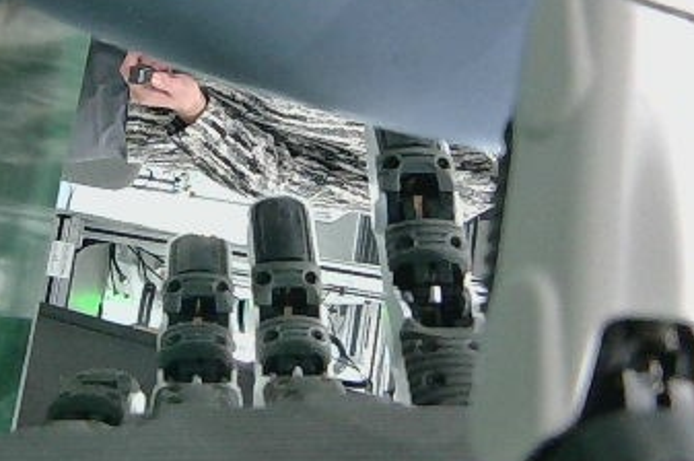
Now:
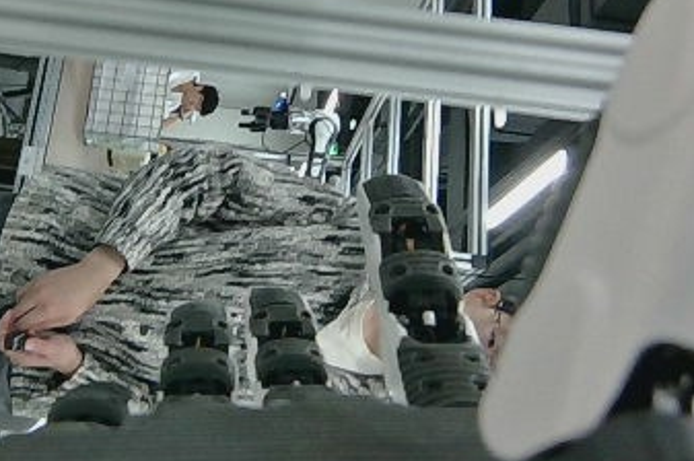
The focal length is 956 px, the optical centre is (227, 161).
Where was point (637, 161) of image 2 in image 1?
moved
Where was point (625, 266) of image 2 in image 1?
moved
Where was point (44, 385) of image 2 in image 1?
[166, 128]
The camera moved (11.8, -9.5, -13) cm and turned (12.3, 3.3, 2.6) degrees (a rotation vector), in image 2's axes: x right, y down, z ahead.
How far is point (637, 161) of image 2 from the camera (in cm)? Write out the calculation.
In image 1: it moved, so can't triangulate
Estimated depth ≈ 11.7 cm
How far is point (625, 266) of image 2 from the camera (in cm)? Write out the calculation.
In image 1: it moved, so can't triangulate
Estimated depth ≈ 11.2 cm
